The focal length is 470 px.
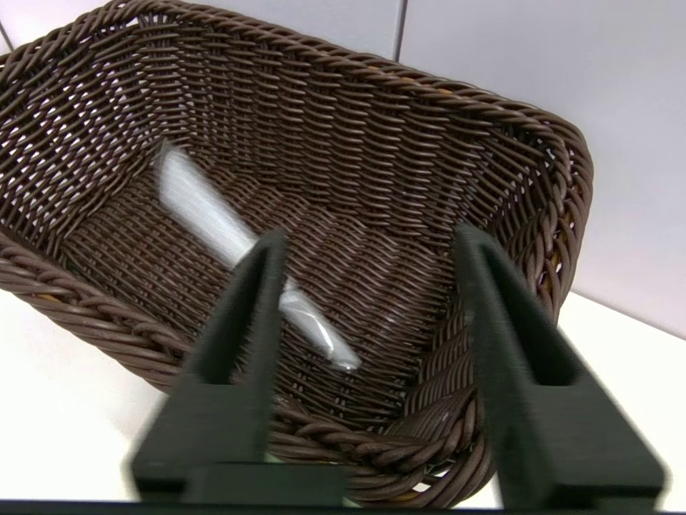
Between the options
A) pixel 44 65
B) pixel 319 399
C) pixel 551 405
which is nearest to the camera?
pixel 551 405

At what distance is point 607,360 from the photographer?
0.902 feet

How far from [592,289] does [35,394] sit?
12.90 inches

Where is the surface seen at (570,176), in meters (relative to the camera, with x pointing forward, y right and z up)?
(0.210, 0.102, 0.036)

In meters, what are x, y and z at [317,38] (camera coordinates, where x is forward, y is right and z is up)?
(0.268, -0.015, 0.126)

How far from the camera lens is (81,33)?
0.884 ft

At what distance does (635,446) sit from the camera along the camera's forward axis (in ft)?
0.213

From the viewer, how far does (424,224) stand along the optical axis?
29.9 cm

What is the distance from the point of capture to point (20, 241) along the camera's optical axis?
250 millimetres

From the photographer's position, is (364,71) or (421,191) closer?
(364,71)

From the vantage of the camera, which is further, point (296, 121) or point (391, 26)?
point (296, 121)

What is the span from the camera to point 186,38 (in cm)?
29.7

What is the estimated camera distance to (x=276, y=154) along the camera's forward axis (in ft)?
1.040

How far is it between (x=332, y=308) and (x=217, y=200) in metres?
0.119

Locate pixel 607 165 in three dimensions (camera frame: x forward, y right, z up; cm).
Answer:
(23.9, 13.4, 4.7)

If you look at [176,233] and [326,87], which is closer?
[326,87]

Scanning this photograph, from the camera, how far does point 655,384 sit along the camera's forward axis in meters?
0.267

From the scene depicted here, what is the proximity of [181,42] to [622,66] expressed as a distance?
0.833 ft

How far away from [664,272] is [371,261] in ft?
0.541

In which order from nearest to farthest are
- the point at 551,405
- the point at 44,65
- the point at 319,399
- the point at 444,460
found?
the point at 551,405 < the point at 444,460 < the point at 319,399 < the point at 44,65

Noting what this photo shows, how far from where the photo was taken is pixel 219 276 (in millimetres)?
281

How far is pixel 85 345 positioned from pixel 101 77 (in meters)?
0.167
